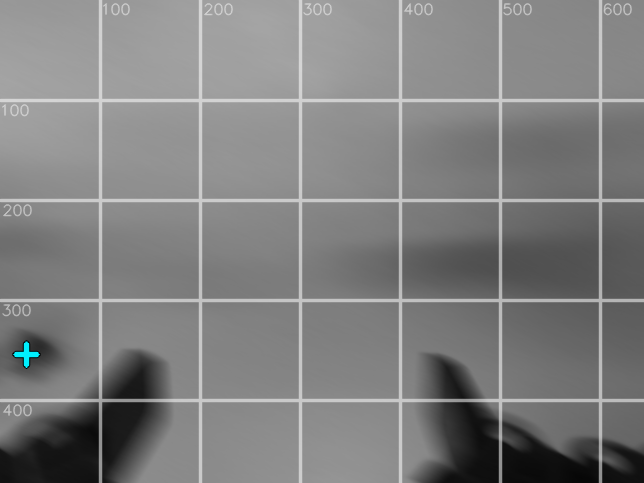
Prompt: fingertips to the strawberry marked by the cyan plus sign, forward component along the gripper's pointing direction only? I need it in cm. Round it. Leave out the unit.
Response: 23

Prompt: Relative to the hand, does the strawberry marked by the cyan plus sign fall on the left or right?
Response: left

